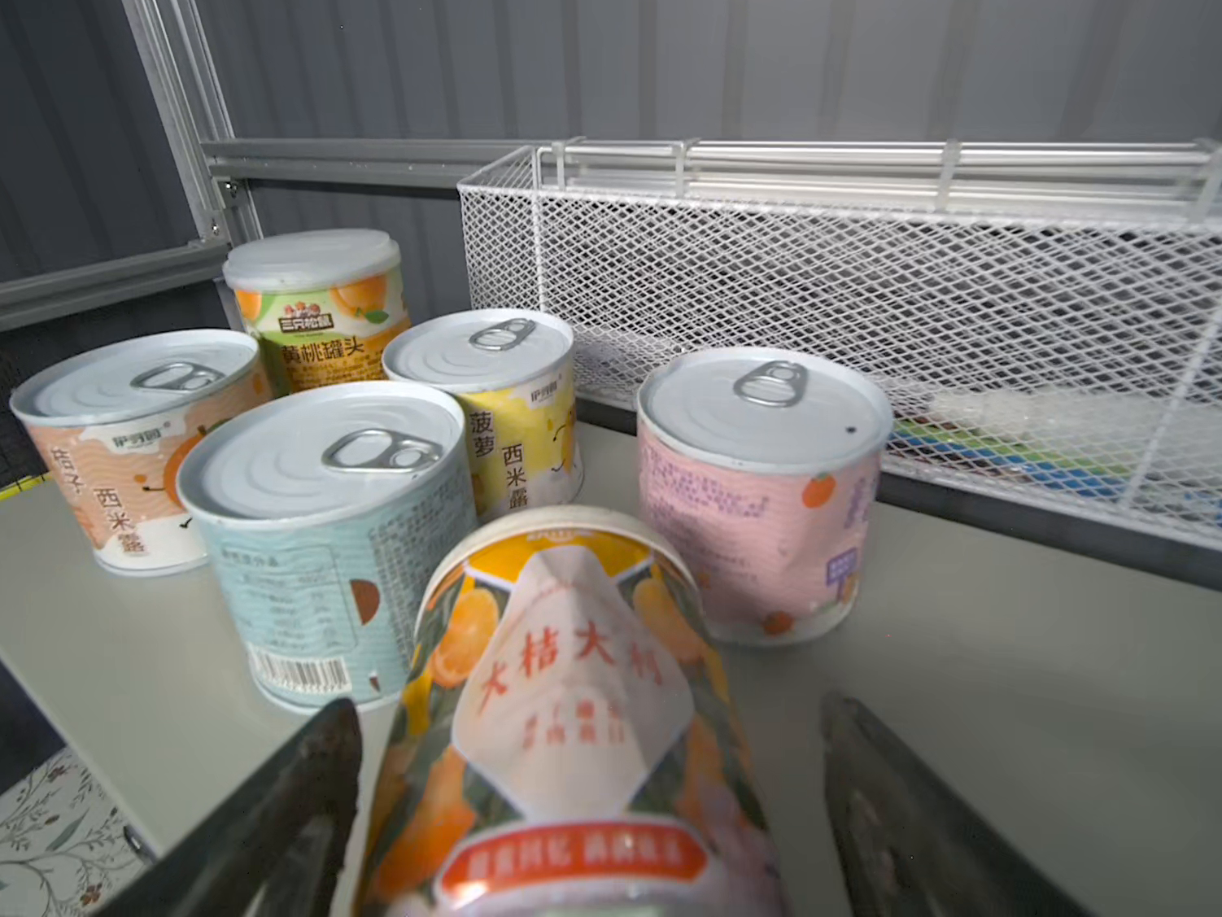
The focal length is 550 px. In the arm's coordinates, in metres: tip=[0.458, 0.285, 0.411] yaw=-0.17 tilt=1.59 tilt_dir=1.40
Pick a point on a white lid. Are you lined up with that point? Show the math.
White lid: pixel (763, 410)
Spot straight below the gripper: (594, 896)
Offset right in the image: about 0.054 m
Offset up in the image: about 0.088 m
Image right, in the arm's axes = (cos(yaw), sin(yaw)) = (cos(-0.17), sin(-0.17)) = (0.986, -0.169)
Image up, in the arm's axes = (-sin(yaw), cos(yaw)) = (0.169, 0.986)
Move = offset right * image right + offset up * image up = 0.054 * (0.986, -0.169) + 0.088 * (0.169, 0.986) = (0.068, 0.078) m
New position = tip + move = (0.458, 0.285) + (0.068, 0.078) = (0.526, 0.363) m
Distance to move = sqrt(0.068^2 + 0.078^2) = 0.103 m
Lined up (within 0.02 m)? 0.103 >= 0.02, so no
